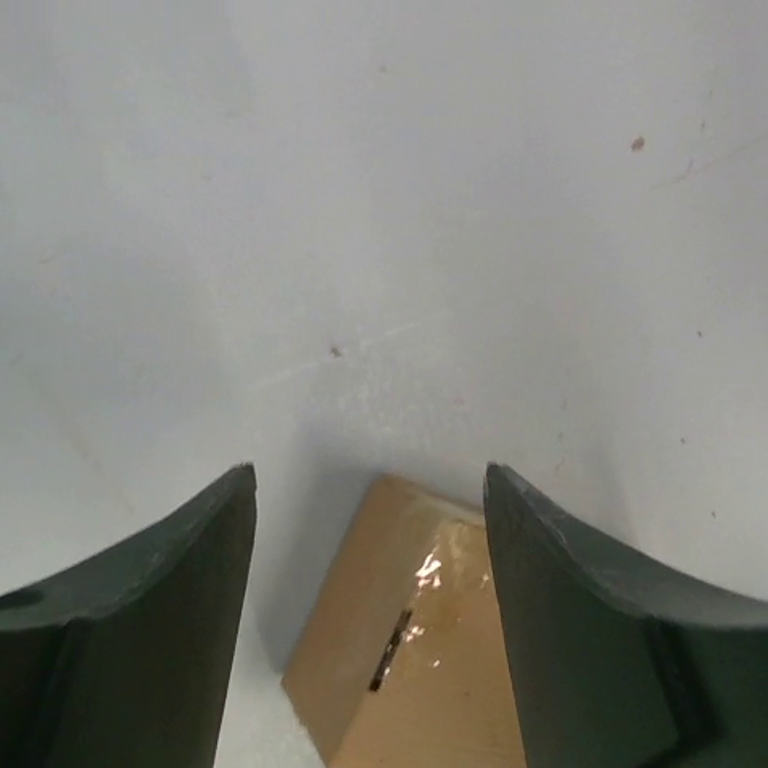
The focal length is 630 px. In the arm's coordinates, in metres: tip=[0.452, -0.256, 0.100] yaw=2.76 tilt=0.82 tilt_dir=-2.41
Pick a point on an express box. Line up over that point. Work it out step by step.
Express box: at (411, 644)
Spot straight below the gripper: (276, 413)
Gap right in the image ≈ 0.030 m
Gap up in the image ≈ -0.072 m
Image right, in the arm's axes = (cos(yaw), sin(yaw)) = (cos(2.76), sin(2.76)) = (-0.928, 0.372)
Image up, in the arm's axes = (-sin(yaw), cos(yaw)) = (-0.372, -0.928)
Move = gap right × image right + gap up × image up = 0.030 × (-0.928, 0.372) + (-0.072) × (-0.372, -0.928) = (-0.001, 0.078) m
Target = tip + move = (0.452, -0.256) + (-0.001, 0.078) = (0.451, -0.178) m
Distance to move = √((-0.001)² + 0.078²) = 0.078 m
Already lined up (within 0.02 m)? 0.078 ≥ 0.02, so no
